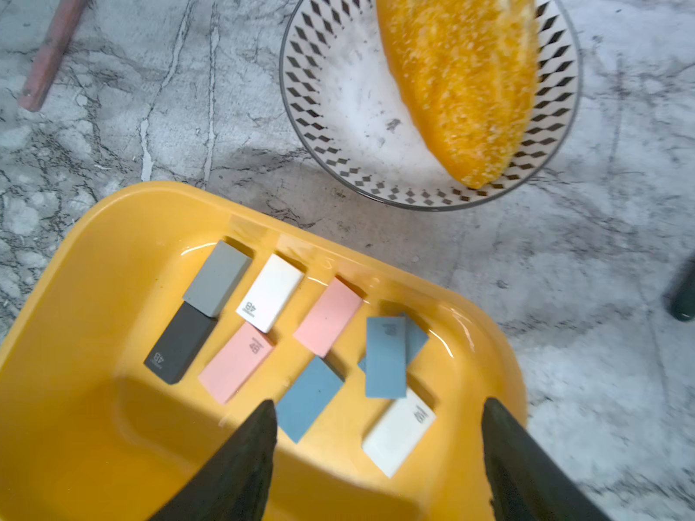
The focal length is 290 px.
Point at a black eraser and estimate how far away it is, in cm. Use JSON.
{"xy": [186, 331], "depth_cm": 19.8}
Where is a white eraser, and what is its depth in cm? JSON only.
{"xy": [398, 431], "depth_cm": 17.9}
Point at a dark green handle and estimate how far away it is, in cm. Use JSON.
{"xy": [693, 291], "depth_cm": 19.9}
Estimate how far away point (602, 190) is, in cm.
22.5
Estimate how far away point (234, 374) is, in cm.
19.0
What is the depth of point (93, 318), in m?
0.178
